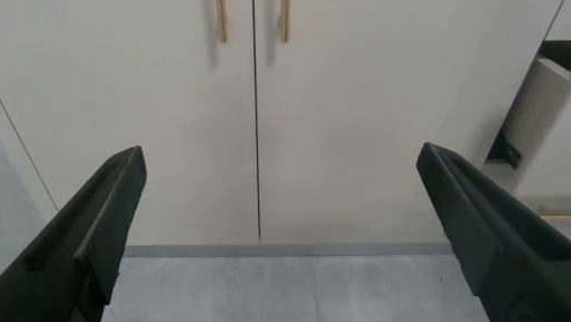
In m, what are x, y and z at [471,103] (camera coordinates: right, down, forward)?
(0.293, -0.090, 0.607)

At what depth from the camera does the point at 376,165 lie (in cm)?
67.4

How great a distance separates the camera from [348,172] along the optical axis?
679 millimetres

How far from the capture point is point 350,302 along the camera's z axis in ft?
2.652

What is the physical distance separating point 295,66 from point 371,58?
0.362 feet

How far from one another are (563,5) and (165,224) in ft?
2.400

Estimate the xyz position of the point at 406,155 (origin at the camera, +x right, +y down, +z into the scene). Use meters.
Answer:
(0.211, -0.009, 0.664)

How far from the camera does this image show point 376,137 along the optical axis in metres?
0.637

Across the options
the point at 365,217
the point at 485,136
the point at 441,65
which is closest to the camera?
the point at 441,65

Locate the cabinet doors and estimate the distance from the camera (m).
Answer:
(348, 102), 0.590 m

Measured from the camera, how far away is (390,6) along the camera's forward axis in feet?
1.652

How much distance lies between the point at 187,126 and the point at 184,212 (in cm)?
20.3

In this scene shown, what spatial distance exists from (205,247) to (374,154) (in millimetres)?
445

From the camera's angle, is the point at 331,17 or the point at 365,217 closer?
the point at 331,17

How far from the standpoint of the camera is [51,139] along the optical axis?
592 millimetres

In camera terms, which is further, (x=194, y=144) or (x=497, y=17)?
(x=194, y=144)

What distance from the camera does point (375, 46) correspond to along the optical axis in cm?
53.6

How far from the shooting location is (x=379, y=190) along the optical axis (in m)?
0.713
